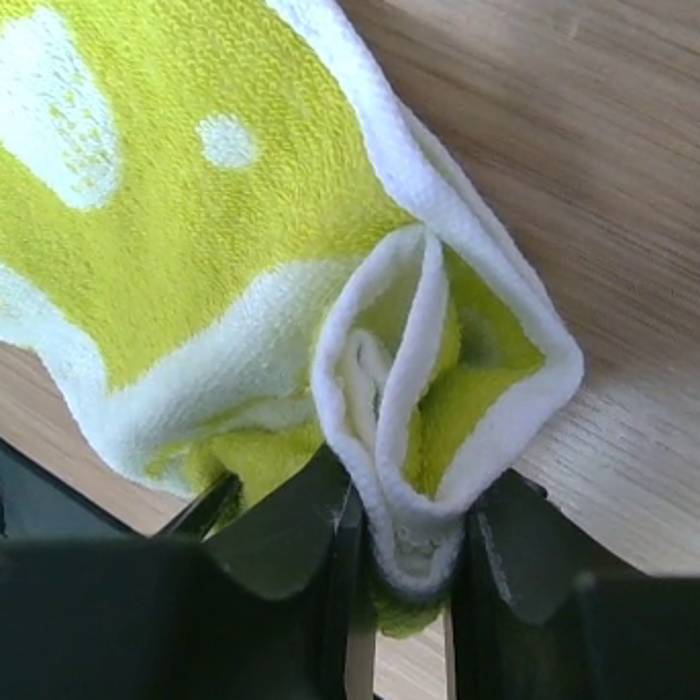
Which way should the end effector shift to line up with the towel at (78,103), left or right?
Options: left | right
left
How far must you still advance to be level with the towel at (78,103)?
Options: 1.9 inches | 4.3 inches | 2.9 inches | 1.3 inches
1.3 inches
